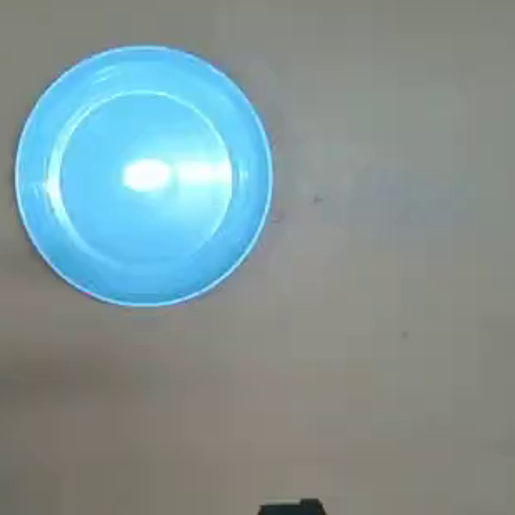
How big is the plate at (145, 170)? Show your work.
Physical span ≈ 19.7 cm
Edges: (144, 47), (144, 305)
Span in pixels = 305 − 47 = 258 px
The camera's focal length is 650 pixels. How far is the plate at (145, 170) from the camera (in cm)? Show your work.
Depth = focal length × physical span ÷ span in pixels = 650 × 19.7 ÷ 258 = 49.6 cm
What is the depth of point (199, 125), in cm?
50.7
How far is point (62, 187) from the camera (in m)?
0.512
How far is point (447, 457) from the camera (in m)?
0.562
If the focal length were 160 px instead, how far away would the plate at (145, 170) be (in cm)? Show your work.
Depth = focal length × physical span ÷ span in pixels = 160 × 19.7 ÷ 258 = 12.2 cm
